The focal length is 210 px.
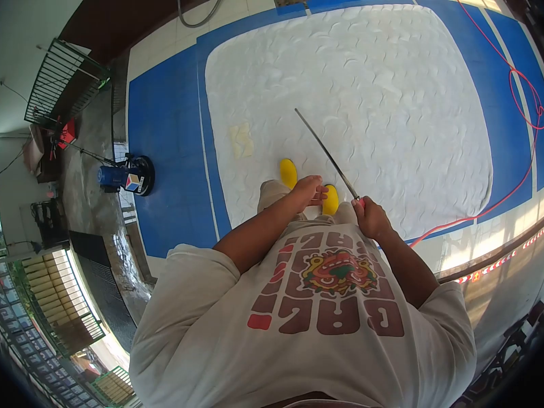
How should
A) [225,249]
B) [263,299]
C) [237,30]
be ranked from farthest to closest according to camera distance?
1. [237,30]
2. [225,249]
3. [263,299]

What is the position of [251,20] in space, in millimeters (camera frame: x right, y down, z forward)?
(-148, -1411, 1149)

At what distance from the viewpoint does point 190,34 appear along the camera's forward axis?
130.9 centimetres

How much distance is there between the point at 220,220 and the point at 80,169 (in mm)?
2574

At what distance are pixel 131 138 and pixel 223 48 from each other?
4.272ft

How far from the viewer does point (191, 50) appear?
1334 mm

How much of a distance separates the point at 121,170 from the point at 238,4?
69.63 inches

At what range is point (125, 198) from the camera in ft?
18.19

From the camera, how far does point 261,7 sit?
3.594 feet

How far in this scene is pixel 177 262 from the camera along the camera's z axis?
0.32 m

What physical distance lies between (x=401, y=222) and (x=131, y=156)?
234.4cm

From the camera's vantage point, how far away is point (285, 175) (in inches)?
47.27

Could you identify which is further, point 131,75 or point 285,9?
point 131,75

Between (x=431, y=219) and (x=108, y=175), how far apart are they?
93.93 inches

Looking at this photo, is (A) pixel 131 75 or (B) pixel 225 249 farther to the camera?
(A) pixel 131 75

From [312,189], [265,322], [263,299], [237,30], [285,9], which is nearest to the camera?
[265,322]

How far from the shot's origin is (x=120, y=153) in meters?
1.80

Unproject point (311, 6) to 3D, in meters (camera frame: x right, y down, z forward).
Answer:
(0.329, -1.465, 1.025)

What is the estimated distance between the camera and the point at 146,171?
1.62 meters

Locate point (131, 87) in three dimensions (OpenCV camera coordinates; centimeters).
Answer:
(-149.6, -117.6, 157.7)

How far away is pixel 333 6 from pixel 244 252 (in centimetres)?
172.0

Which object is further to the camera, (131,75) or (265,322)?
(131,75)

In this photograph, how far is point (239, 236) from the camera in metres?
0.39
